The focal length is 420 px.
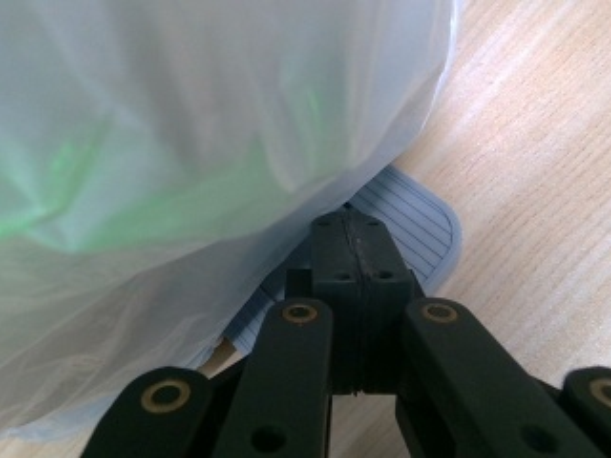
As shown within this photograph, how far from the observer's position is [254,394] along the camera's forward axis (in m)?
0.051

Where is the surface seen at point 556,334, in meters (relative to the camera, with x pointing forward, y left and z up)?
(0.102, -0.063, -0.026)

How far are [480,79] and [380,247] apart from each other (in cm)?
8.3

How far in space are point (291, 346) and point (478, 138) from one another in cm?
9.8

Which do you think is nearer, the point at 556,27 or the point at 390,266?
the point at 390,266

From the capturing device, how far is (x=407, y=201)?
11.8 centimetres

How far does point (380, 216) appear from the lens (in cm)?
11.8

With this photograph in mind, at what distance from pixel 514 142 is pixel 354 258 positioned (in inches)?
2.92

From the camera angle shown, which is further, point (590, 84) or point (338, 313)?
point (590, 84)

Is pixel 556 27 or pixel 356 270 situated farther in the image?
pixel 556 27

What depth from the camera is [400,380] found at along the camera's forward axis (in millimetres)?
79

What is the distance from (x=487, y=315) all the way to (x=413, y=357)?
54 millimetres

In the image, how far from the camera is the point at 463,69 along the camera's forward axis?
0.139 metres

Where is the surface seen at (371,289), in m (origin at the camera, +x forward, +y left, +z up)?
(0.074, -0.012, -0.011)

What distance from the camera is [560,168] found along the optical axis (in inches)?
4.55

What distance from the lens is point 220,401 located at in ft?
0.198

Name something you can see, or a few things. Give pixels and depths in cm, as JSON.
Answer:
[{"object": "ribbed grey pedal", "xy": [417, 224], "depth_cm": 11.5}]

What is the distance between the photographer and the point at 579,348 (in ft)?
0.325
